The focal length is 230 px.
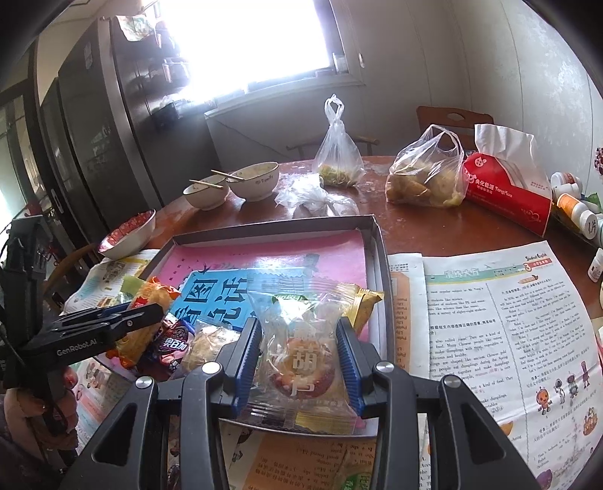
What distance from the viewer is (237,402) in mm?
67

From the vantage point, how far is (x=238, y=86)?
100.8 centimetres

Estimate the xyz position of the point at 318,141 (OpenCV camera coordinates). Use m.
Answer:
(0.106, -0.659, 1.125)

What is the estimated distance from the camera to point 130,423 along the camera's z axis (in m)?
0.046

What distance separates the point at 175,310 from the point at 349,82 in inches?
49.04

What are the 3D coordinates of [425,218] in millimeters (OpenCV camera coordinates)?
(188, -68, 303)

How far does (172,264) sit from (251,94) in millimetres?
1170

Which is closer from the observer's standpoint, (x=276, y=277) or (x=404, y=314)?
(x=404, y=314)

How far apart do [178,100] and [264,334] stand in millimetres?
1109

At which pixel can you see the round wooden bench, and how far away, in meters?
(452,230), 0.269 meters

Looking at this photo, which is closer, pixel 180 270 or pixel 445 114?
pixel 180 270

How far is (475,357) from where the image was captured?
141 millimetres

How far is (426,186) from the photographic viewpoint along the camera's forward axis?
0.998ft

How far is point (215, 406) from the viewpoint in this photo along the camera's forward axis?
63 mm

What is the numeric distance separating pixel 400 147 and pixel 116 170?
1.387 m

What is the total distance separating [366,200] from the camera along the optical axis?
380 millimetres

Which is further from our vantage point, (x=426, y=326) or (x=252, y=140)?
(x=252, y=140)

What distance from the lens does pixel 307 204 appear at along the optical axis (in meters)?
0.349

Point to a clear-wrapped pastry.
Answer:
(302, 362)
